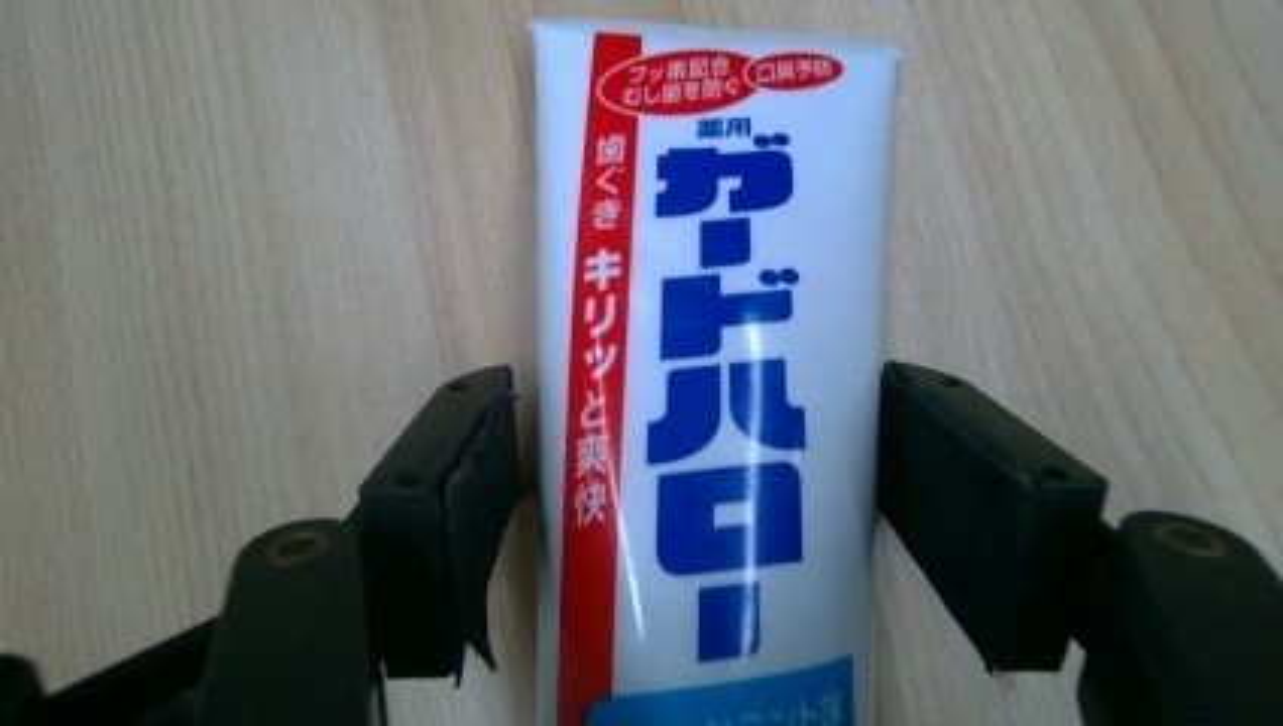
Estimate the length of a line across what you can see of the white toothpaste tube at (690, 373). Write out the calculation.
Actual span ≈ 4.3 cm
Opposite edges: (543, 373), (876, 373)
Apparent span = 876 - 543 = 333 px
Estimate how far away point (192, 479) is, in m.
0.108
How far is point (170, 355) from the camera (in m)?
0.111
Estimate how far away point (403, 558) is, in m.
0.064
